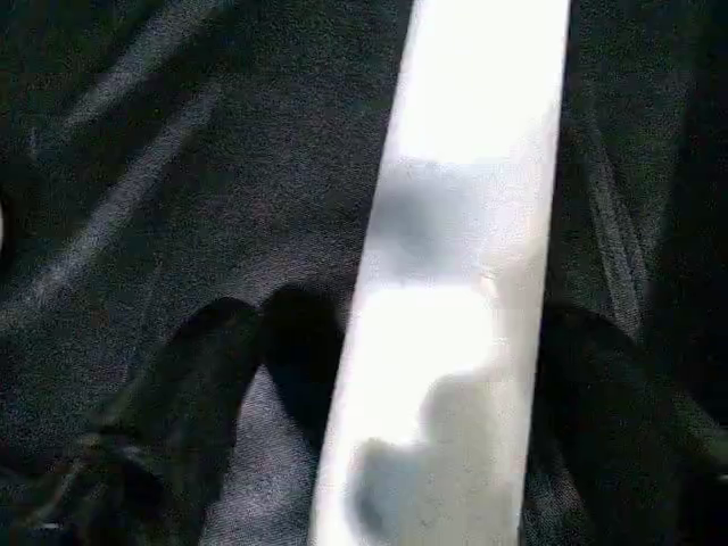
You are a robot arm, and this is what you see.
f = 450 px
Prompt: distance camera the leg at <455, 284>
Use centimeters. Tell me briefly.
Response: Looking through the camera, the leg at <455, 284> is about 7.9 cm away.

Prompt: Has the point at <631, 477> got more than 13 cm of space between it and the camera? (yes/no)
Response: No.

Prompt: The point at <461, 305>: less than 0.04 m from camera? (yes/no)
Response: No.

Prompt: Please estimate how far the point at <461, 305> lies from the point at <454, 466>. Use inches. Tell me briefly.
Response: The distance from the point at <461, 305> to the point at <454, 466> is 1.0 in.

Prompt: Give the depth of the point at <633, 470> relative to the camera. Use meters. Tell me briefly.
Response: In this image, the depth of the point at <633, 470> is roughly 0.068 m.

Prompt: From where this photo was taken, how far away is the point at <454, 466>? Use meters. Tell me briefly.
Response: The camera sees the point at <454, 466> at a depth of 0.073 m.

